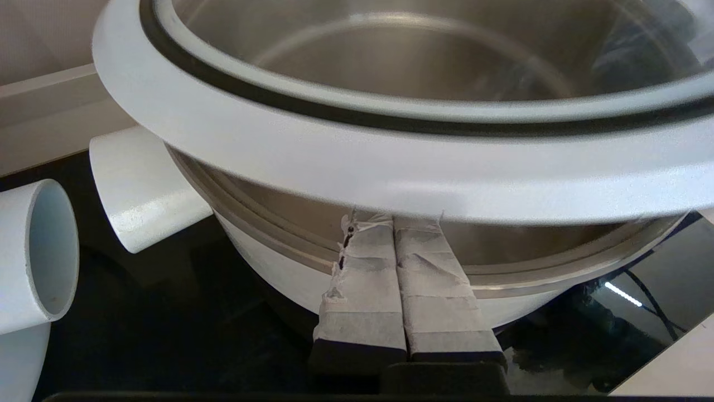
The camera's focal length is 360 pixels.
distance camera the spot at (82, 92)
Measure in mm.
=> 321 millimeters.
How far off is the spot at (241, 229) from whoever took this picture (mm)?
=> 148 millimeters.
From the camera, how far is the spot at (565, 378) (mm)?
=> 229 millimeters.
Which one is farther, camera-wise: the spot at (660, 352) or the spot at (397, 40)?
=> The spot at (397, 40).
Quick one: the spot at (109, 379) or the spot at (582, 273), which is farther out from the camera?
=> The spot at (109, 379).
In the actual world, the spot at (582, 273) is how far from the spot at (241, 229) (mm)?
=> 138 millimeters.
Q: distance between the spot at (82, 92) and the spot at (109, 379) (mm)?
=> 251 millimeters.
